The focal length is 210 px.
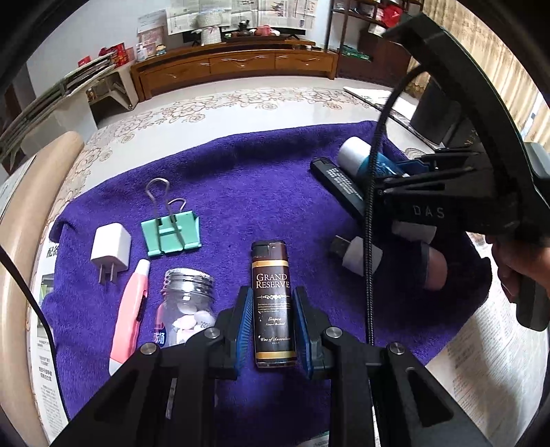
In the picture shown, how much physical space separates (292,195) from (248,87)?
64.04 inches

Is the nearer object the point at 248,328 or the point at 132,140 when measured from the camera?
the point at 248,328

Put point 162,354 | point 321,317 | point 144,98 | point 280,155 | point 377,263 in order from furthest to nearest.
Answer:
point 144,98, point 280,155, point 377,263, point 321,317, point 162,354

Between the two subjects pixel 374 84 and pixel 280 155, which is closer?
pixel 280 155

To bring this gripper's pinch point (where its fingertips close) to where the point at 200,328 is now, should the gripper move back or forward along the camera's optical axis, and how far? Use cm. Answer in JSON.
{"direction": "back", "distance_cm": 3.0}

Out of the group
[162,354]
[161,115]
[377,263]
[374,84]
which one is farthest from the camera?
[374,84]

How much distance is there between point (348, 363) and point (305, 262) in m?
0.09

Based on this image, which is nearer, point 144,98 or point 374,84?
point 144,98

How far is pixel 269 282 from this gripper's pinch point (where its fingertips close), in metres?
0.01

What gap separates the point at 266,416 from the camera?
9.0 centimetres

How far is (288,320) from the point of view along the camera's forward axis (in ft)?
0.36

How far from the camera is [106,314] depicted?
0.370ft

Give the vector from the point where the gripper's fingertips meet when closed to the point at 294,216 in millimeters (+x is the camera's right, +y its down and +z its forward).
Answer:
(18, -53, 32)

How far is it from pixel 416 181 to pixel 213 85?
6.028ft

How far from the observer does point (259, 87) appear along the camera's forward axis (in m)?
1.32

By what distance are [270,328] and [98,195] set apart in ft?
0.58

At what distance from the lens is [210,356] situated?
6.8cm

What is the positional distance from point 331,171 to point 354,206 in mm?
41

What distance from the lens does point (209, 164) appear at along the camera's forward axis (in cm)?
16.8

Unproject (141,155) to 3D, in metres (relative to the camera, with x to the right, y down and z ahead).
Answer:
(-0.165, -0.106, 0.216)

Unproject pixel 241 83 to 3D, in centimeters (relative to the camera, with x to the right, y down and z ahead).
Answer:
(-24.9, -126.8, 136.4)

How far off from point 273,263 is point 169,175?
0.12 m

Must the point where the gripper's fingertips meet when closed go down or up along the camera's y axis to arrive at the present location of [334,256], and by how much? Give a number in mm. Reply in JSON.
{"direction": "up", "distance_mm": 22}

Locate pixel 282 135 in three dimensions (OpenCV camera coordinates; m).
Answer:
(0.010, -0.094, 0.174)

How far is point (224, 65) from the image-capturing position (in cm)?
128.9

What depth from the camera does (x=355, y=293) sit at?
0.13 meters

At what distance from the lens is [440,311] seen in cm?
12.2
